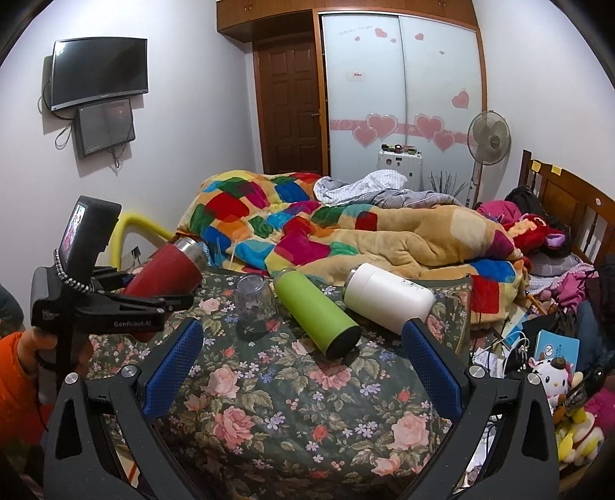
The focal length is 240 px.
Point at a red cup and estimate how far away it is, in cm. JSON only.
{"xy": [165, 273], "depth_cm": 21.5}
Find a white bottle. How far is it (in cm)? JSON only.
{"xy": [388, 296], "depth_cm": 32.7}
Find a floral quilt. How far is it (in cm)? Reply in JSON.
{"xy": [292, 404], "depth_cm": 27.7}
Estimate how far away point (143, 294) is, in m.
0.199
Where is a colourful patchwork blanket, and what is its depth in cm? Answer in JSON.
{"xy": [308, 235], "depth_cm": 78.7}
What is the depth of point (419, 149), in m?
1.792
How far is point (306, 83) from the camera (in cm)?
222.3
